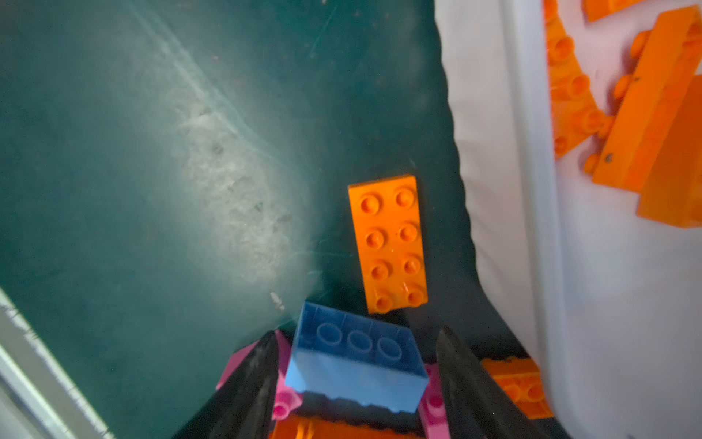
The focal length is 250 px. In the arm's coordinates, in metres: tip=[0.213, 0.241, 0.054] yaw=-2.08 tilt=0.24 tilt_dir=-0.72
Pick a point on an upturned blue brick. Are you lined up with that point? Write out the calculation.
Upturned blue brick: at (356, 364)
Going straight down, the gripper lands at: (345, 283)
Offset right in the picture ≈ 0.004 m
Offset up in the picture ≈ -0.023 m
Picture right, in the arm's axes = (cos(yaw), sin(yaw)) = (cos(-2.08), sin(-2.08)) = (-0.487, -0.873)
Picture up, in the arm's axes = (-sin(yaw), cos(yaw)) = (0.873, -0.487)
Move = offset right * picture right + offset up * picture up = 0.004 * (-0.487, -0.873) + (-0.023) * (0.873, -0.487) = (-0.022, 0.008) m
Target = tip + move = (0.213, 0.241) + (-0.022, 0.008) = (0.191, 0.249) m
Distance to move = sqrt((-0.022)^2 + 0.008^2) = 0.023 m
Lined up (within 0.02 m)? 0.023 >= 0.02, so no
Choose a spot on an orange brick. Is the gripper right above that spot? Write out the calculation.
Orange brick: at (387, 243)
Going straight down, the gripper lands at: (345, 283)
Offset right in the picture ≈ 0.019 m
Offset up in the picture ≈ 0.025 m
Picture right, in the arm's axes = (cos(yaw), sin(yaw)) = (cos(-2.08), sin(-2.08)) = (-0.487, -0.873)
Picture up, in the arm's axes = (-sin(yaw), cos(yaw)) = (0.873, -0.487)
Move = offset right * picture right + offset up * picture up = 0.019 * (-0.487, -0.873) + 0.025 * (0.873, -0.487) = (0.013, -0.029) m
Target = tip + move = (0.213, 0.241) + (0.013, -0.029) = (0.226, 0.212) m
Distance to move = sqrt(0.013^2 + (-0.029)^2) = 0.032 m
Lined up (within 0.02 m)? 0.032 >= 0.02, so no
